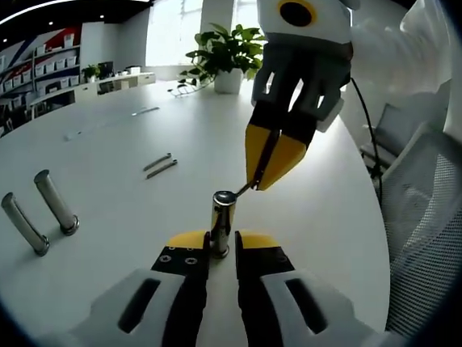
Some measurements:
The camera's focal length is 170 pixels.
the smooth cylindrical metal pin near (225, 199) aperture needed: 0.5 inches
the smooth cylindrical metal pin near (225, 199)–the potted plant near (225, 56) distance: 28.8 inches
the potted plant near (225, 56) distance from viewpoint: 26.1 inches
